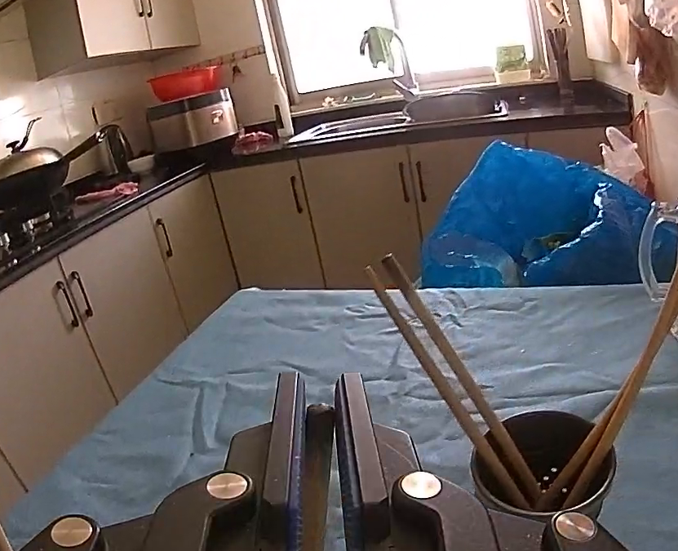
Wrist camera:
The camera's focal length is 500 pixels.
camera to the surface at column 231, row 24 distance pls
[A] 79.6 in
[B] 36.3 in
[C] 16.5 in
[A] 79.6 in
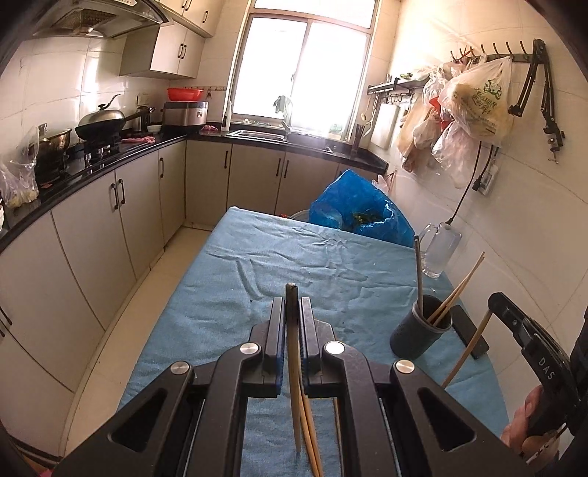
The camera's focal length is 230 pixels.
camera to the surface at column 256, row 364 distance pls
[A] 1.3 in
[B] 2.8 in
[B] 2.8 in
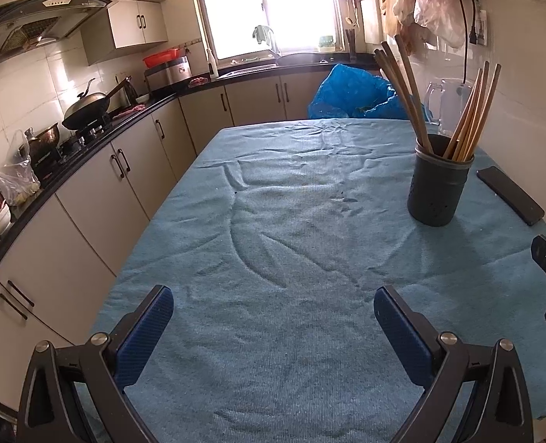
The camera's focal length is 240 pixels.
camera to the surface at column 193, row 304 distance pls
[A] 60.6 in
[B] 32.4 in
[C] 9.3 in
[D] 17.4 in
[C] 9.3 in
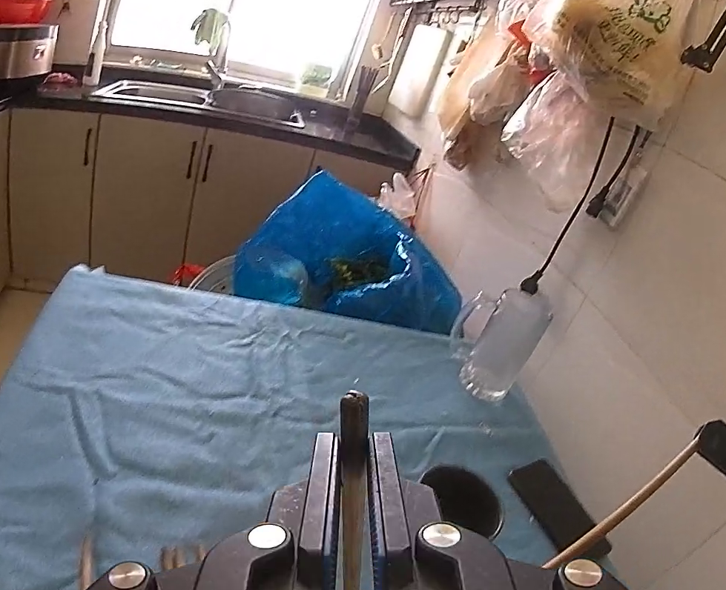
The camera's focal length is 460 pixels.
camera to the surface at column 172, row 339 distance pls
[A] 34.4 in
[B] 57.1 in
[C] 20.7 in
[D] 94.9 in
[C] 20.7 in
